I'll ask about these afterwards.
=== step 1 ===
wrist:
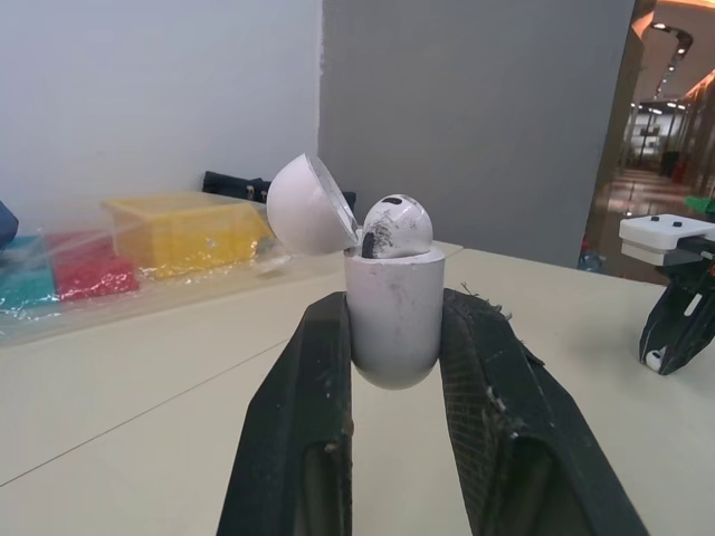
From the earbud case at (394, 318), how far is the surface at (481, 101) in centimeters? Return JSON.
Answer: {"answer_cm": 82.4}
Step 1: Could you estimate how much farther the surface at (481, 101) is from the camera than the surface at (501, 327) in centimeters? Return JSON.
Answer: {"answer_cm": 72.9}
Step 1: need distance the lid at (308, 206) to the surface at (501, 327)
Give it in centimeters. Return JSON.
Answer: {"answer_cm": 4.2}
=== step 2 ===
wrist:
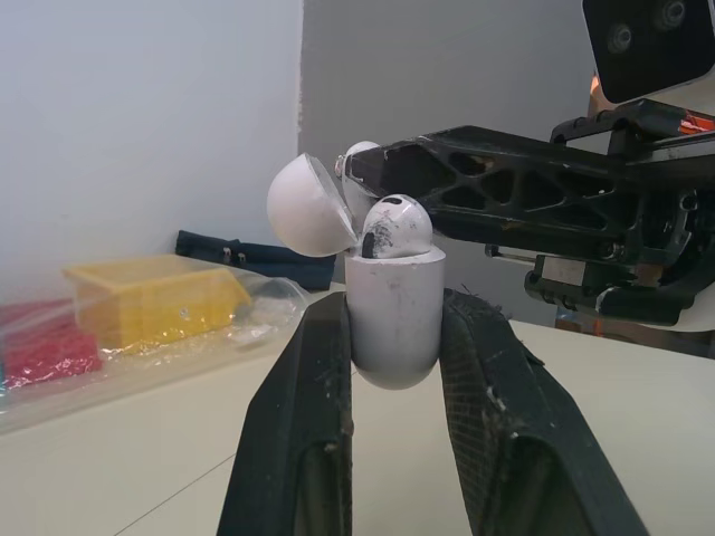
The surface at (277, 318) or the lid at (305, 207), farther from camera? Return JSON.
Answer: {"answer": "surface at (277, 318)"}
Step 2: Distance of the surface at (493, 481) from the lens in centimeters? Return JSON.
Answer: {"answer_cm": 6.1}
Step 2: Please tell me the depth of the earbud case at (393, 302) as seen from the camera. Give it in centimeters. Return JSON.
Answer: {"answer_cm": 8.0}
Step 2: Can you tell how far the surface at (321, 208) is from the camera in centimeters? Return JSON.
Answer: {"answer_cm": 8.0}
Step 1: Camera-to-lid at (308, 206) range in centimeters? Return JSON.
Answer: {"answer_cm": 8.2}
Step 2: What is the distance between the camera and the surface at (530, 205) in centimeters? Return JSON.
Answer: {"answer_cm": 10.3}
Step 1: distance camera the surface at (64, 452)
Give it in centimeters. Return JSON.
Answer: {"answer_cm": 23.7}
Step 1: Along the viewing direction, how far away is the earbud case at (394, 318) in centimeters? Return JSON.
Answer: {"answer_cm": 8.2}
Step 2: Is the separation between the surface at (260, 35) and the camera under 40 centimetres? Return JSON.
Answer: {"answer": false}
